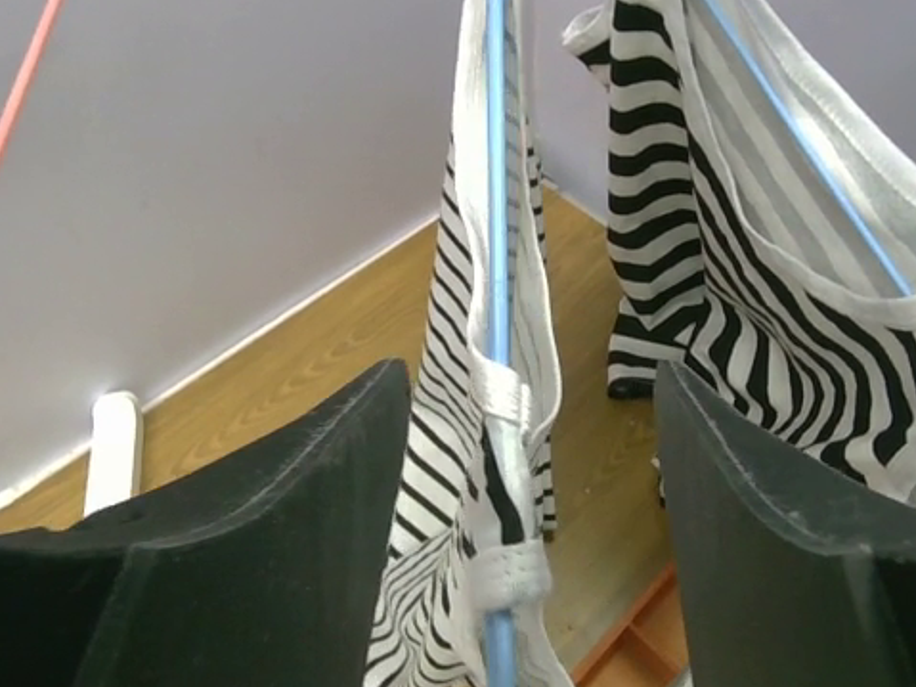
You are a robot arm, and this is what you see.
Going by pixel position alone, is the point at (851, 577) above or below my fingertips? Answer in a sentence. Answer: In the image, the point at (851, 577) is below the fingertips.
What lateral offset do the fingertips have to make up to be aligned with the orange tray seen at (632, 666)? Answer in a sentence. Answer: Measured left/right from the fingertips, the orange tray sits 5.1 cm right.
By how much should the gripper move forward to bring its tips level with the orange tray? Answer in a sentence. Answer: Along where the gripper points, the separation between its tips and the orange tray is 4.0 cm.
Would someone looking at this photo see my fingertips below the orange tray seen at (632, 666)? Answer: No.
